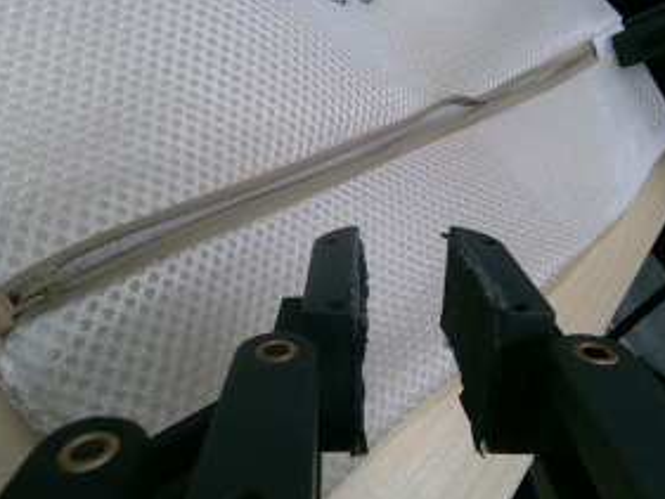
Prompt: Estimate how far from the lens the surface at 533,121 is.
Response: About 0.268 metres

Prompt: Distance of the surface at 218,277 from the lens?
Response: About 0.149 metres

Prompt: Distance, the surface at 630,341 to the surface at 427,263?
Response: About 1.248 metres

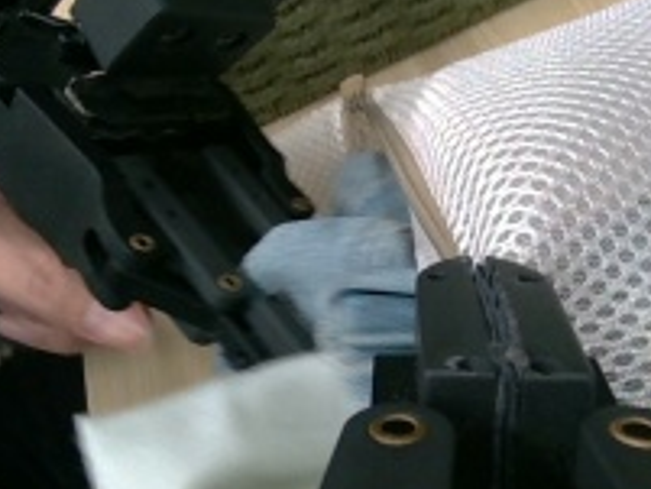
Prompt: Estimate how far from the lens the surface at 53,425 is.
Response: About 0.432 metres

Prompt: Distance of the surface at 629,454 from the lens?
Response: About 0.063 metres

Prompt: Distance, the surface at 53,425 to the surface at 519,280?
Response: About 0.394 metres

